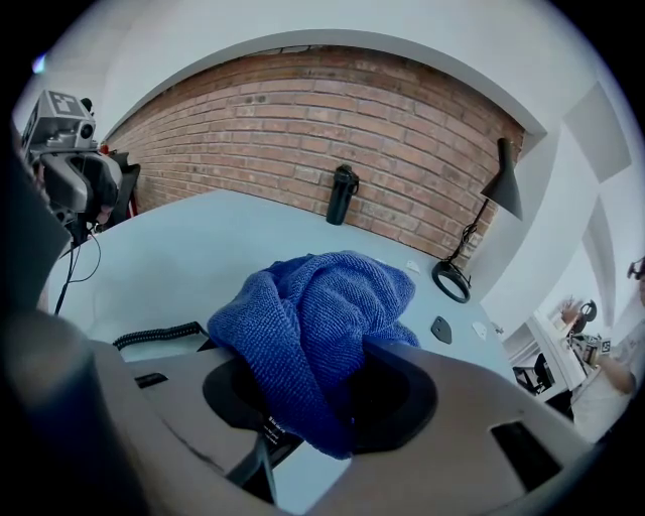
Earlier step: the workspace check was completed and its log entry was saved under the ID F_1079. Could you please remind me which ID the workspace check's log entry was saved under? The log entry was saved under the ID F_1079.
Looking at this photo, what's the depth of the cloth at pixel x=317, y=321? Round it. Roughly 9 centimeters from the viewpoint.
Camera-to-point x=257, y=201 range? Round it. 61 centimeters.
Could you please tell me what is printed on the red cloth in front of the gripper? The cloth in front of the gripper is actually blue, and no print is visible on it.
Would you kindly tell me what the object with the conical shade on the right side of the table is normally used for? Lighting up a work area
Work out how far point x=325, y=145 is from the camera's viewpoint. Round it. It's 49 centimeters away.
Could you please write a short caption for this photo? A robot's wrist camera looks down at a crumpled cloth on a pale table beside a brick wall.
